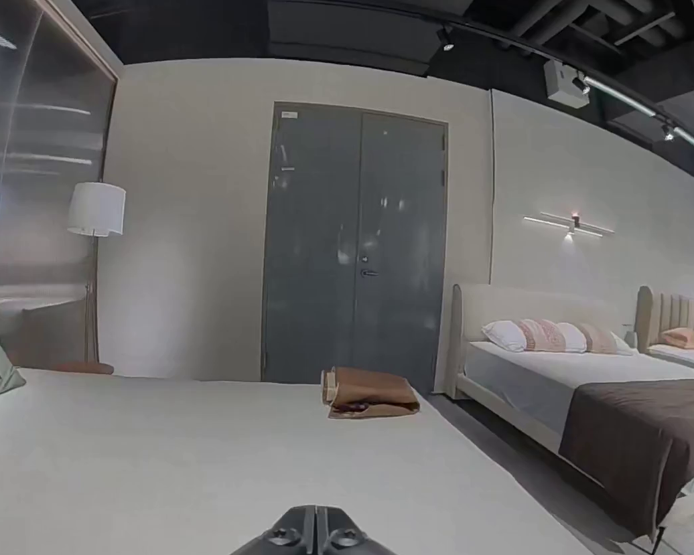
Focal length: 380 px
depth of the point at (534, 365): 2.043 m.
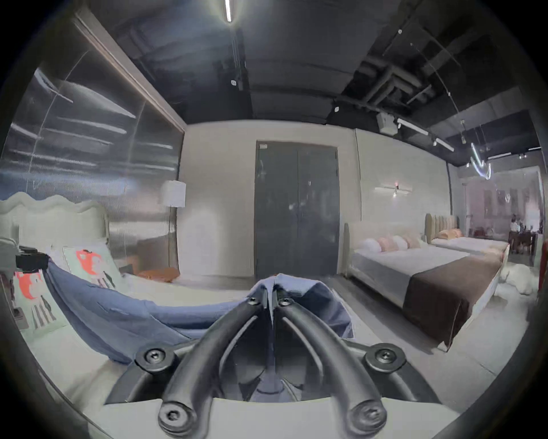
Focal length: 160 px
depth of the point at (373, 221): 2.605 m.
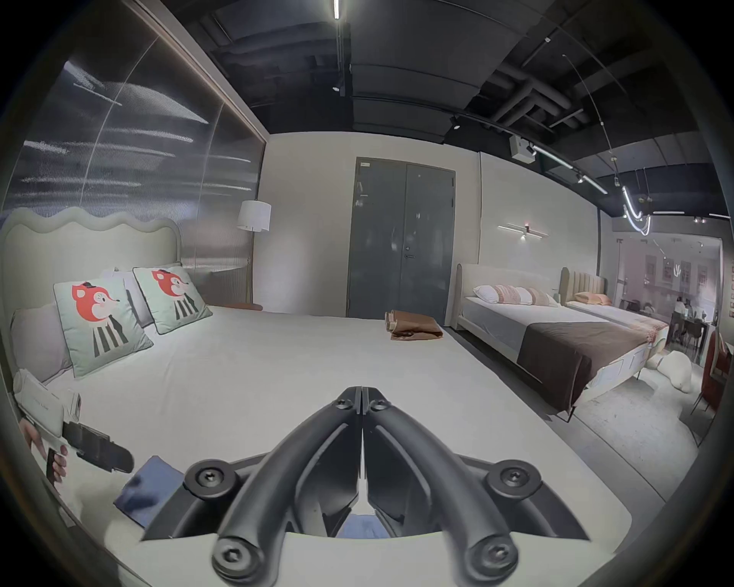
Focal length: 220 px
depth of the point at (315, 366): 0.712 m.
